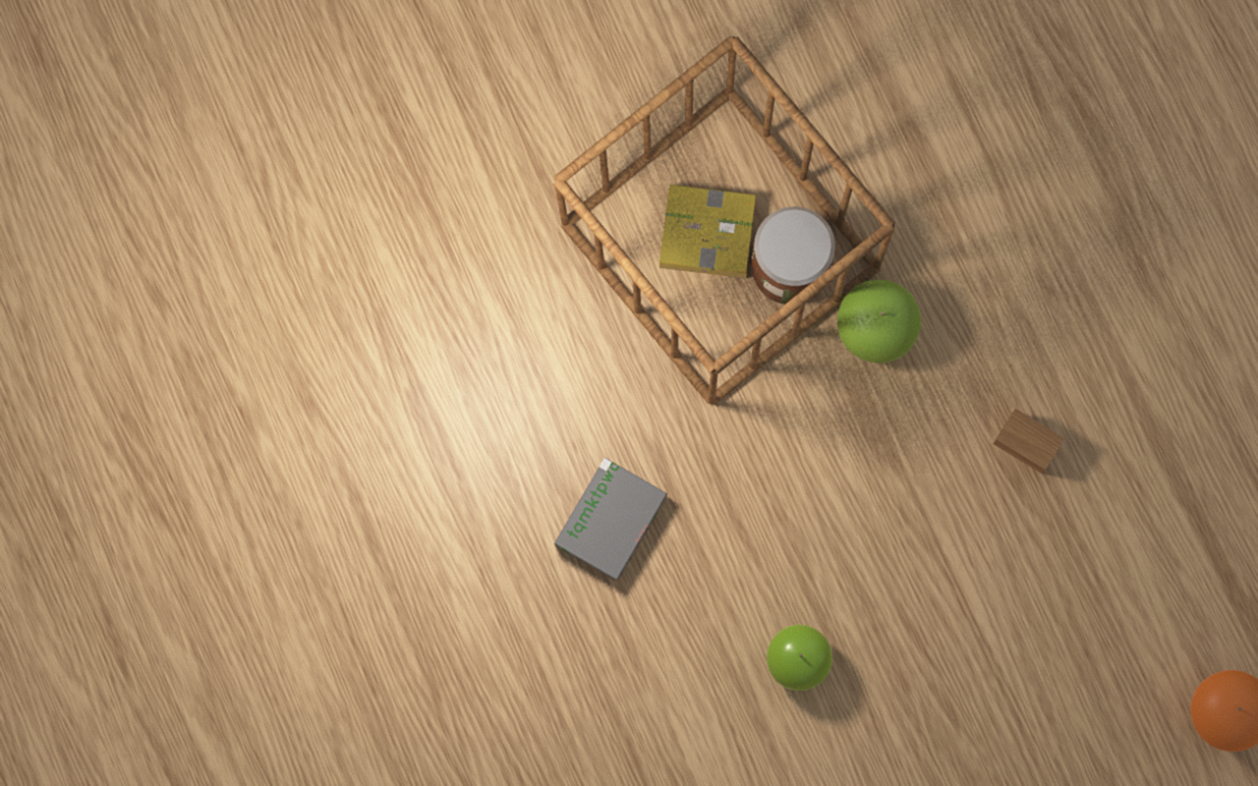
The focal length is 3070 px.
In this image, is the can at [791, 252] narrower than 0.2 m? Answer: Yes
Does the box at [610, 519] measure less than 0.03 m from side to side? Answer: No
